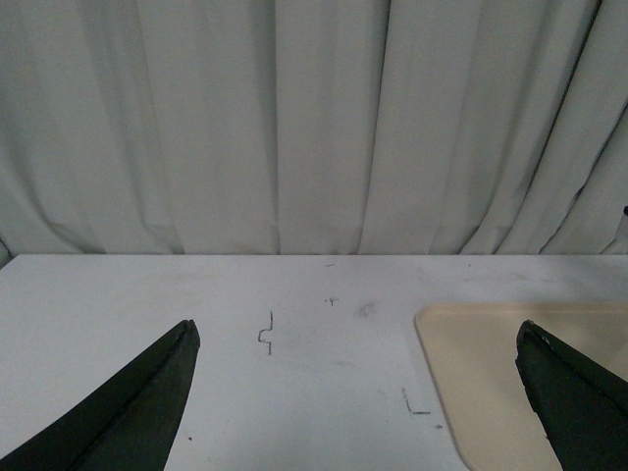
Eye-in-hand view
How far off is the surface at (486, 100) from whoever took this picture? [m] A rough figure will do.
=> Around 0.47 m.
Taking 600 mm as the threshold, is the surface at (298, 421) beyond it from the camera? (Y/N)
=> N.
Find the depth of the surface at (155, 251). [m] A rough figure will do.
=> Around 0.59 m.
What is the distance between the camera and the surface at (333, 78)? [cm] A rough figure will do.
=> Around 43 cm.
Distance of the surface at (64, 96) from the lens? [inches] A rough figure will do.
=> Around 17 in.
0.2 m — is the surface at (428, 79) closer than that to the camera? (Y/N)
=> N.
